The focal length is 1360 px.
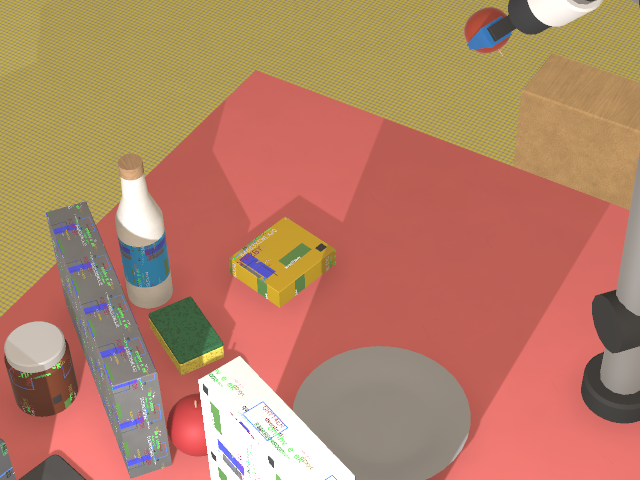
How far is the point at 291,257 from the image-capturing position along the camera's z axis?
5.919 ft

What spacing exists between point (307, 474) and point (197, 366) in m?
0.47

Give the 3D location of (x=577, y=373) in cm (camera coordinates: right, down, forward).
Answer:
(32.1, 16.7, 169.5)

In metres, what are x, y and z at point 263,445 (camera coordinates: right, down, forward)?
(-0.053, 0.194, 1.281)

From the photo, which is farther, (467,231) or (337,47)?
(337,47)

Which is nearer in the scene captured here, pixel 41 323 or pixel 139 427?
pixel 139 427

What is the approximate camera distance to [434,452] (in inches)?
63.00

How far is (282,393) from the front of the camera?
5.514ft

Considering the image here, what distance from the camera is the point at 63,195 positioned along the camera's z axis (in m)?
3.33

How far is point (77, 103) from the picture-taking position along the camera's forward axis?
11.754 ft

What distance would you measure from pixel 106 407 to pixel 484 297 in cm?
51.4

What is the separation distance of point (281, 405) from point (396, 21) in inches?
103.52

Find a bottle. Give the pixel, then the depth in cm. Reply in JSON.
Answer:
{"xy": [142, 238], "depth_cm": 169.4}

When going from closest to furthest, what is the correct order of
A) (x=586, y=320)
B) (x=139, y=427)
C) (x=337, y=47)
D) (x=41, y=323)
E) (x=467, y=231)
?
(x=139, y=427) < (x=41, y=323) < (x=586, y=320) < (x=467, y=231) < (x=337, y=47)

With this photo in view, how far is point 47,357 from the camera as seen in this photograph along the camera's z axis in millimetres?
1599

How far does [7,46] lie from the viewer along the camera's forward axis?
3764mm

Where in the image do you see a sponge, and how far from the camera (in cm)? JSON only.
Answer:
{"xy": [186, 335], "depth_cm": 171.3}

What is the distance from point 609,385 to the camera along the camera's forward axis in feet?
5.34

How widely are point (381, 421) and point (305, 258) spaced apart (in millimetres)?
269
